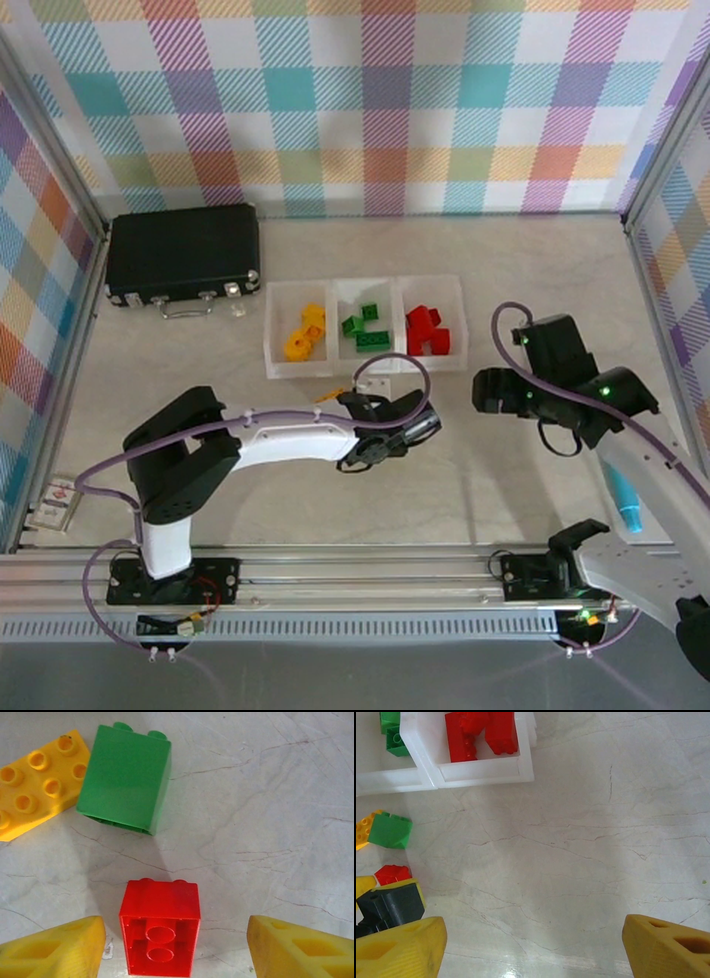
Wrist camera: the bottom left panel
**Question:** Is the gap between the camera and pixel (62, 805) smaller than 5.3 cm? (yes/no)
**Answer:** no

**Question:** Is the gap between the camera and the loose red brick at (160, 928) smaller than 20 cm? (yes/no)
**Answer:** yes

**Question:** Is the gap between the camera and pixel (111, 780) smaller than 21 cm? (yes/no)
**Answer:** yes

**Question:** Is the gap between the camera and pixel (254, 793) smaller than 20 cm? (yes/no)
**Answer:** yes

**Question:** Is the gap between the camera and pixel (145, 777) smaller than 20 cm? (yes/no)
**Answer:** yes

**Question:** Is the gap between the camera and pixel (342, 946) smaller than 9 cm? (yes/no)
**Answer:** yes

